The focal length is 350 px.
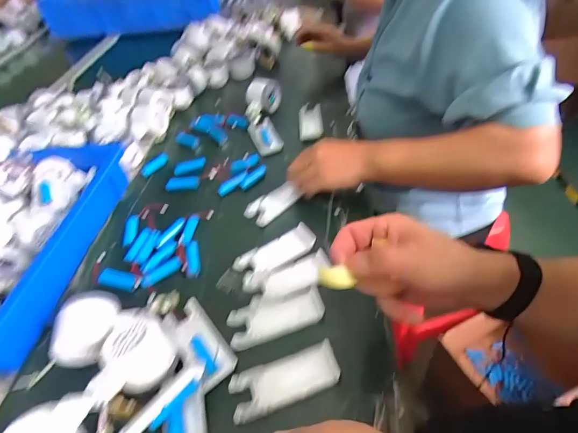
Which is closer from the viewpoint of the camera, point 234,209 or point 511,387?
point 234,209

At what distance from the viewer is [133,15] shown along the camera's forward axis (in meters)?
1.335

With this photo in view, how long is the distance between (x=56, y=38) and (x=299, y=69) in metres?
1.154

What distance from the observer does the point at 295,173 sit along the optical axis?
507 millimetres

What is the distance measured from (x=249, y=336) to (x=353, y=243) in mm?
178

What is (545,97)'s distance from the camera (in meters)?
0.385

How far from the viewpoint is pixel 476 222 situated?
638 mm

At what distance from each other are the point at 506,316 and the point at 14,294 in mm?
530

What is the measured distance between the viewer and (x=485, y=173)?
399 millimetres

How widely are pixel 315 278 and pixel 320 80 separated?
0.639m

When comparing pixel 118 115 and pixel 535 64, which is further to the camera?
pixel 118 115

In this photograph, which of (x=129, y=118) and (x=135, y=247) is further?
(x=129, y=118)

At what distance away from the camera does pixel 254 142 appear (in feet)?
2.282

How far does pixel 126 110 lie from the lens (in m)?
0.766

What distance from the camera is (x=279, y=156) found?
0.657m

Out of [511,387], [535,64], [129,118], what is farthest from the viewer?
[511,387]

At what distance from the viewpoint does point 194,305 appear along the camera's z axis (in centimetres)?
43.1

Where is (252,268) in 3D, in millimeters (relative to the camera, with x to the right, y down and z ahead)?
(-46, 67, 457)

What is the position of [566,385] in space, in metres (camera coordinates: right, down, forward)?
(0.795, 0.486, 0.940)

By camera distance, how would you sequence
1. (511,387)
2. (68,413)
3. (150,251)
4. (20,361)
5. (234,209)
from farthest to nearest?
(511,387), (234,209), (150,251), (20,361), (68,413)

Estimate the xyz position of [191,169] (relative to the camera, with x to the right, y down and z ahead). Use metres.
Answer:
(-0.170, -0.083, 0.632)

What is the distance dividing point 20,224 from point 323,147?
1.411ft

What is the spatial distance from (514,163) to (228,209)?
15.98 inches
